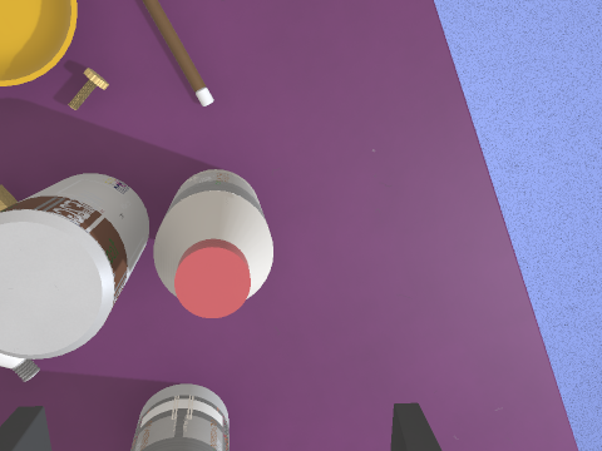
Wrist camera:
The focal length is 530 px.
A string stretched from the bolt near 88,88 to the pen near 178,51 would measure 5.6 cm.
The distance between the lens and the bolt near 88,88 is 31.0 cm.
Of the pen near 178,51 and the bottle near 215,242, the more distant from the viewpoint is the pen.
The distance from the can near 48,267 to pixel 159,41 is 16.3 cm.
From the camera's viewpoint, the closer of pixel 129,124 and the can near 48,267 is the can near 48,267.
Along the camera's viewing axis, pixel 167,73 is 32.3 cm out.
